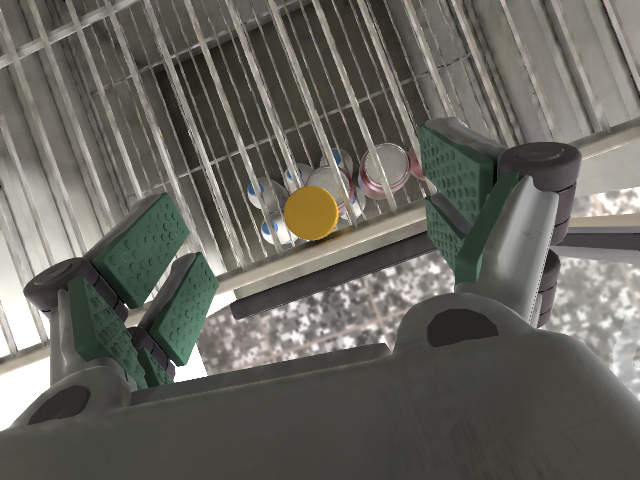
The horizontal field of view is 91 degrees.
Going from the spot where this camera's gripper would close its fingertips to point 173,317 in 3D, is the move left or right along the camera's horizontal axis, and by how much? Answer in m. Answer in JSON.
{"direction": "left", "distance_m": 0.046}

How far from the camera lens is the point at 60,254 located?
0.398 metres

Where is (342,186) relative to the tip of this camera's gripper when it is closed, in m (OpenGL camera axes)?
(0.020, 0.025, -0.062)

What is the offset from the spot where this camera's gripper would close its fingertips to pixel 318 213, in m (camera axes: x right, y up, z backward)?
(0.005, 0.007, -0.047)

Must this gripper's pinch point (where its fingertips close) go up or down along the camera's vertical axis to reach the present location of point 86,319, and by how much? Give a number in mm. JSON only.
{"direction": "down", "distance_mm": 24}

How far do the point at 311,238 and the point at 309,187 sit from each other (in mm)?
29

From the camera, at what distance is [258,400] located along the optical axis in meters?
0.036

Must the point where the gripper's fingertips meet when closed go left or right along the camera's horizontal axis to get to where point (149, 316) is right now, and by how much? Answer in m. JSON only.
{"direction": "left", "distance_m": 0.054}

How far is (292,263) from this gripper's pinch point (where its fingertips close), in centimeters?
6.6

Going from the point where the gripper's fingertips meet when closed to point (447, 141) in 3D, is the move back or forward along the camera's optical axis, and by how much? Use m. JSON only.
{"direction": "back", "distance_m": 0.035}

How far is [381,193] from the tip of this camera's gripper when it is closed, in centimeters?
30.2

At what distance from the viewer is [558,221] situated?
7.2 centimetres

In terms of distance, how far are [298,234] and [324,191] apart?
2.8 centimetres

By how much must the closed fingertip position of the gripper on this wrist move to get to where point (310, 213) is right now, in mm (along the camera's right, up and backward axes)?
(1, 7, -48)

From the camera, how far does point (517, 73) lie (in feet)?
1.428

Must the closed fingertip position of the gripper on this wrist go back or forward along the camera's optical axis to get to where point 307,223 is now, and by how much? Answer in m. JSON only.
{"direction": "forward", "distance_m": 0.048}

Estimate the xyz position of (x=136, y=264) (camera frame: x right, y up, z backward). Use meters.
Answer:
(-0.059, -0.008, -0.100)

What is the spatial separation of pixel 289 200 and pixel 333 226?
0.095 ft

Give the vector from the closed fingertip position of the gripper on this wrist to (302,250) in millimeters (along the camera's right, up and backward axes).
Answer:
(-5, -14, -62)

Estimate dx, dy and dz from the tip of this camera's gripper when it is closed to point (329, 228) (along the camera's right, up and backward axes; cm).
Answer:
(1.1, -0.1, -4.7)
